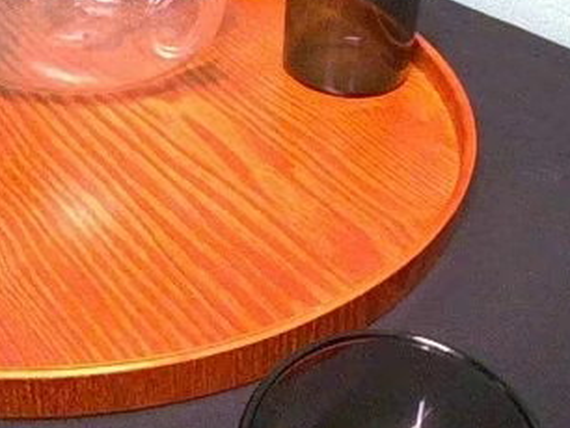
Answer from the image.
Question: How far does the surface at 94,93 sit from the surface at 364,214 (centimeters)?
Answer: About 13.6 centimeters

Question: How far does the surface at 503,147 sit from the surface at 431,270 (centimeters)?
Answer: About 10.2 centimeters

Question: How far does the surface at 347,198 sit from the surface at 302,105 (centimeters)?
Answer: About 7.5 centimeters

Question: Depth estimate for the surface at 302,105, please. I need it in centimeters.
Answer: About 35.9 centimeters

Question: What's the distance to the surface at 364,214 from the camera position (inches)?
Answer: About 11.5 inches

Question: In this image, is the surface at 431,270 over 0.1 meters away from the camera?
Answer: Yes

